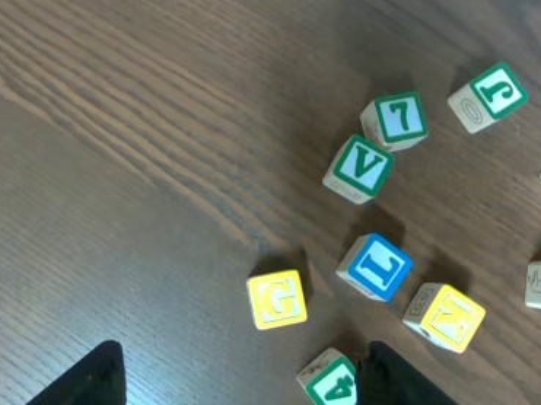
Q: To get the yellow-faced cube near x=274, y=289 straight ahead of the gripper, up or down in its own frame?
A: down
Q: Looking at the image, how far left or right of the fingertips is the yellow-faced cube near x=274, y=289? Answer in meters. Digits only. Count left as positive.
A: -0.021
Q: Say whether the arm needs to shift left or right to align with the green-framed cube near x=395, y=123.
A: right
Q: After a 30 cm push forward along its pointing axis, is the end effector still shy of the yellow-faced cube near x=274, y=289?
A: No
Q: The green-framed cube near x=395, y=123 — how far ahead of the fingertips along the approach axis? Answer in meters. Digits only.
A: 0.215
